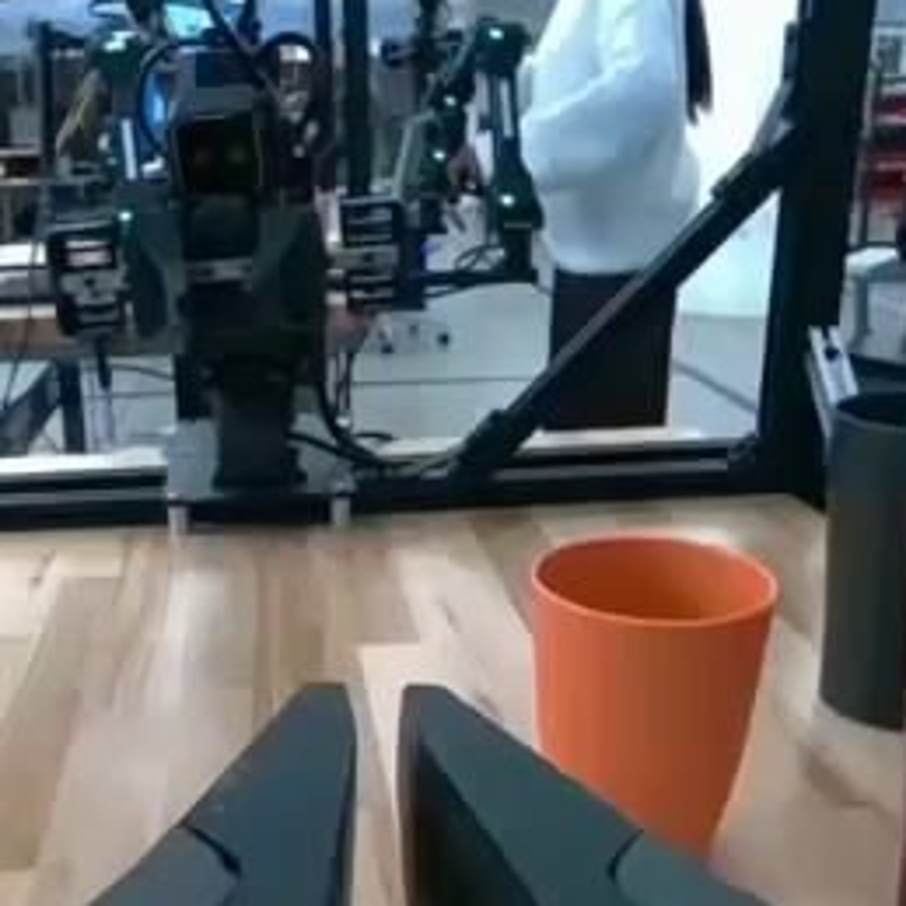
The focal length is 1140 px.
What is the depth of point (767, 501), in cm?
75.5
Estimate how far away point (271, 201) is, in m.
0.604
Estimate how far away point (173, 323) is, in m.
0.636
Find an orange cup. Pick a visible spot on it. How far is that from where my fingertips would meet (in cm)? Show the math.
Where the fingertips would meet: pixel (392, 742), depth ≈ 11.0 cm
Orange cup: pixel (610, 729), depth ≈ 36.1 cm
Ahead = object depth - fingertip depth = 36.1 - 11.0 = 25.1 cm
Right of the fingertips ≈ 9.3 cm
Down from the fingertips ≈ 4.0 cm
Distance = √(ahead² + right² + down²) = √(25.1² + 9.3² + 4.0²) = 27.1 cm
